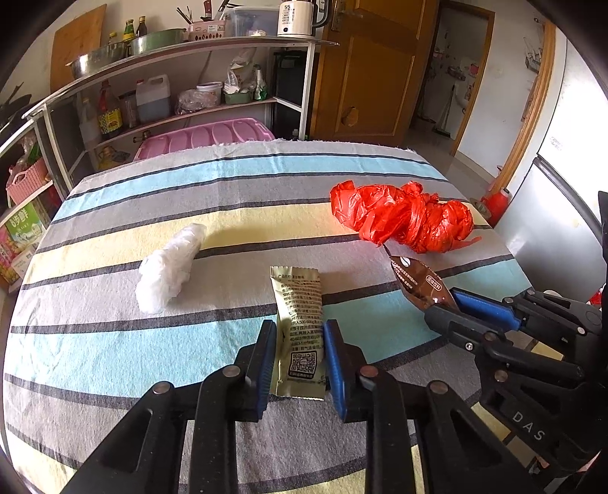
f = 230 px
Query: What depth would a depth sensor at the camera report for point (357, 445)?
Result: Looks like 9.4 centimeters.
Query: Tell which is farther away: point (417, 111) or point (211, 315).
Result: I'd go with point (417, 111).
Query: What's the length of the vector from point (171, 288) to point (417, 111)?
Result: My estimate is 329.6 centimeters.
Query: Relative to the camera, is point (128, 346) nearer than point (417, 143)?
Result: Yes
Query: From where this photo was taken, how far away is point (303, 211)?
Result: 20.4 centimeters.
